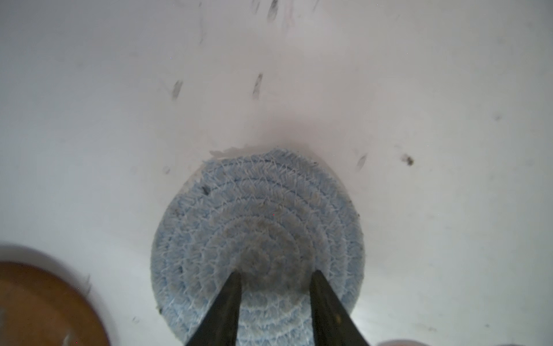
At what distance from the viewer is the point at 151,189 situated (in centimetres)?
9.5

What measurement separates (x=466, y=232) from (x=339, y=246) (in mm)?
66

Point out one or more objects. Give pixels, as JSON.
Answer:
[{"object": "brown disc", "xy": [39, 306]}]

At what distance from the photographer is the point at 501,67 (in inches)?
3.65

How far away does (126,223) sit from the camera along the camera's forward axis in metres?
0.096

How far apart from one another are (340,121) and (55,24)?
0.139 metres

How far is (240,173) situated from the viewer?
9.5 cm

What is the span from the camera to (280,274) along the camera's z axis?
0.096 meters

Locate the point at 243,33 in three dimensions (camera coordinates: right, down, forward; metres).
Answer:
(-0.015, -0.060, 0.092)

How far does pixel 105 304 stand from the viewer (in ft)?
0.323

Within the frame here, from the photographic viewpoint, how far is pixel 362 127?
95 mm

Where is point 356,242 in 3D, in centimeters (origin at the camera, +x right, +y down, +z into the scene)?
(4.1, 3.5, 9.9)

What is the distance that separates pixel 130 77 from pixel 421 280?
17.3cm

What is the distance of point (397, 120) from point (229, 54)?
0.283ft

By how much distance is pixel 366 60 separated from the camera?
92 mm
